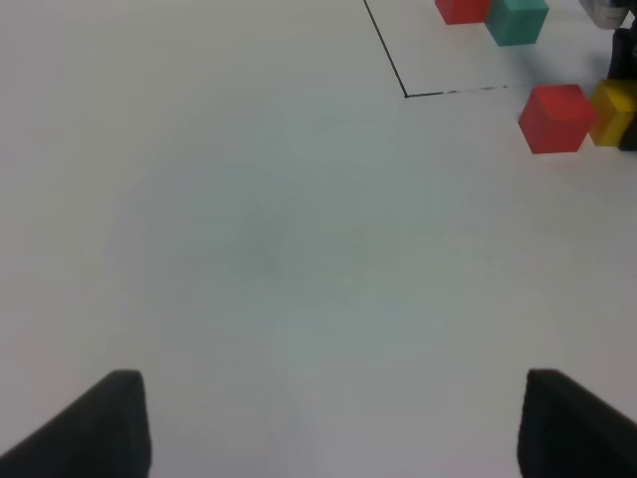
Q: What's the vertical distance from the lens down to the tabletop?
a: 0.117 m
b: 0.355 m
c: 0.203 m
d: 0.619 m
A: b
